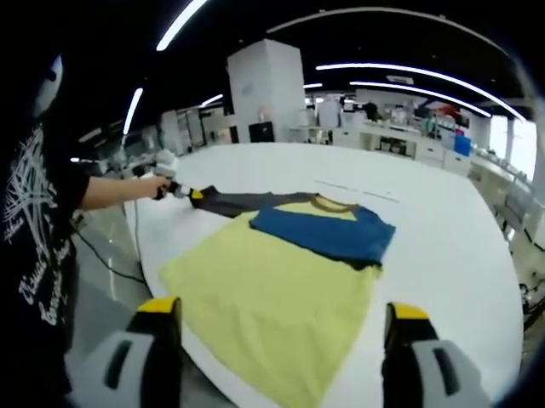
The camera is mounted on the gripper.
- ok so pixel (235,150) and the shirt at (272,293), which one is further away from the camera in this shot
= pixel (235,150)
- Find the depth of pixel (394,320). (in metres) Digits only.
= 0.07
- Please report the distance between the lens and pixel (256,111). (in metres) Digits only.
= 2.62
